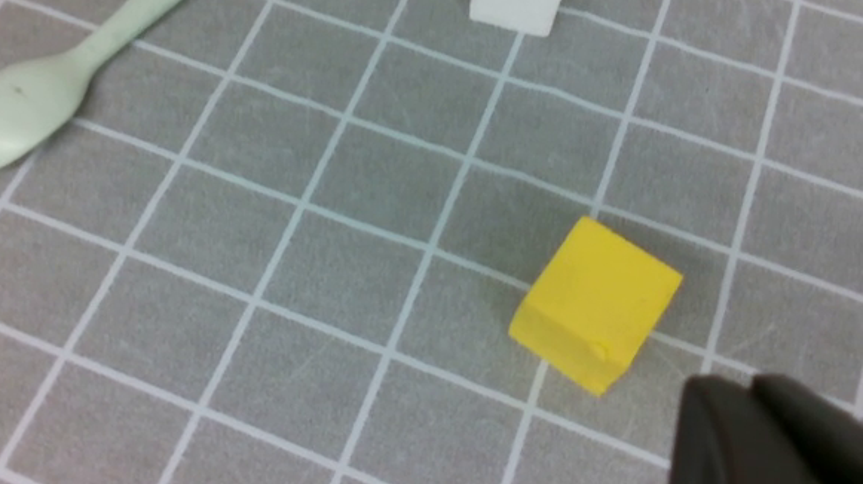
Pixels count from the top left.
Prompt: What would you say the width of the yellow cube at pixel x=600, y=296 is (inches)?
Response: Around 1.3 inches, I'd say.

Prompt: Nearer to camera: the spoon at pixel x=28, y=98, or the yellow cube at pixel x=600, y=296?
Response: The nearer one is the yellow cube.

